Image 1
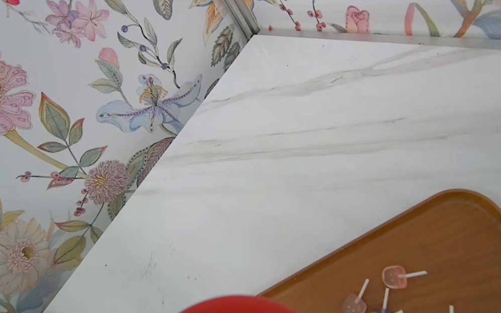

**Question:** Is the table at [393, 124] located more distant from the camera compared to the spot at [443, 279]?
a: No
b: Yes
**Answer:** b

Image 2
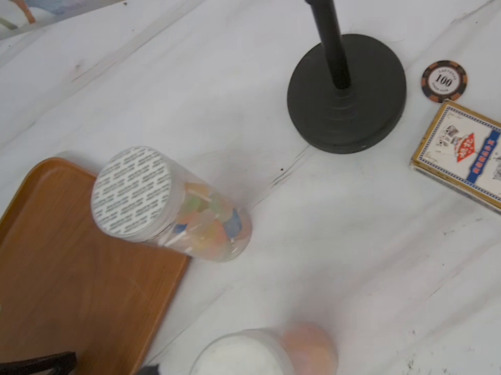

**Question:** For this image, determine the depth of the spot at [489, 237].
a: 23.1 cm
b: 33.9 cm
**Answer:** a

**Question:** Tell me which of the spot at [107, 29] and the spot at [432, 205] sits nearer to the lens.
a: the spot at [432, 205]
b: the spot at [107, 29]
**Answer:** a

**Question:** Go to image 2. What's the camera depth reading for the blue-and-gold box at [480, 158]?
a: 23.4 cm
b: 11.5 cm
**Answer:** a

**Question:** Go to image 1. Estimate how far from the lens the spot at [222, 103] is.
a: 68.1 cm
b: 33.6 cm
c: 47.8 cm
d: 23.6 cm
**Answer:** a

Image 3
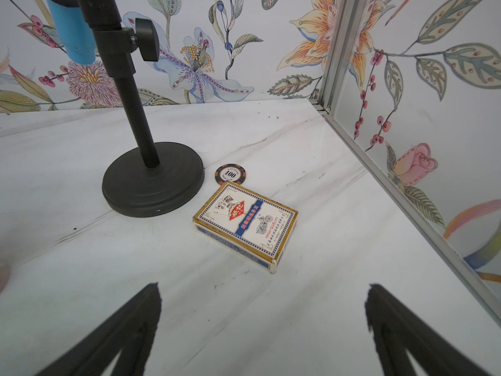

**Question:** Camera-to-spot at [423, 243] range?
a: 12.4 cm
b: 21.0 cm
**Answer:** b

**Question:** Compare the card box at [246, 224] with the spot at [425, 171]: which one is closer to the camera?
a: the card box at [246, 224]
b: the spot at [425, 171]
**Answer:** a

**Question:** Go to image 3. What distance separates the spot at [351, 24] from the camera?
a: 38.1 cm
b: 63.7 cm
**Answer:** a

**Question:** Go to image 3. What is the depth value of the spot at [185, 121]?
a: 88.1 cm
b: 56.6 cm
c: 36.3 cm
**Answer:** c

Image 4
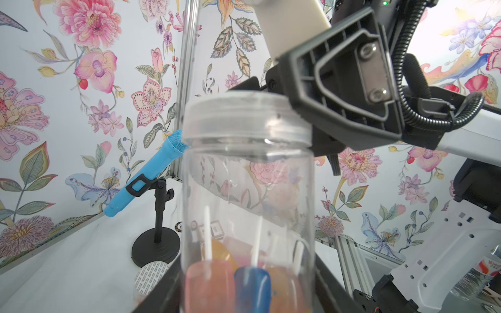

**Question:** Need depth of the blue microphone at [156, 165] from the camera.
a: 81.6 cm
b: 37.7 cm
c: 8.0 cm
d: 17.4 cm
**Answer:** b

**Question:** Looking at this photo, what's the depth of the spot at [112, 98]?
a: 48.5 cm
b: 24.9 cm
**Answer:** a

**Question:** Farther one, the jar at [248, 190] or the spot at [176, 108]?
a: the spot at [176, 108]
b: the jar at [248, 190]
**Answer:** a

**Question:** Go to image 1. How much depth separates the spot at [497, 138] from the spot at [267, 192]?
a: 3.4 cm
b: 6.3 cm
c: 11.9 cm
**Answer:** c

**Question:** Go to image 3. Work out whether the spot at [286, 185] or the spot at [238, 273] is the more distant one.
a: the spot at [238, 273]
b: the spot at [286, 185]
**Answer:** b

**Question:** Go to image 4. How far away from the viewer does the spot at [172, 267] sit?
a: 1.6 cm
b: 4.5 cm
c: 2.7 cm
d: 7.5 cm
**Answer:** d

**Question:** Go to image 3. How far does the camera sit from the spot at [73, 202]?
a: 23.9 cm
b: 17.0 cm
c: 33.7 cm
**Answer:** a

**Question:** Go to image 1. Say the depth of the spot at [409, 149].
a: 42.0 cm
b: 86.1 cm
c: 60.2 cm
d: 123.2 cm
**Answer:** a

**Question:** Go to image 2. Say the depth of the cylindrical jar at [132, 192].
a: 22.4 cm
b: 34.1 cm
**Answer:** a

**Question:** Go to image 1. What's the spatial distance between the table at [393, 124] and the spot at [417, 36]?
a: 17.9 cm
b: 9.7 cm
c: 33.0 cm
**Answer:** a

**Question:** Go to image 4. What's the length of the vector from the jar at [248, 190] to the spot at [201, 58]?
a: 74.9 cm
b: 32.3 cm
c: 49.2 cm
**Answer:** a

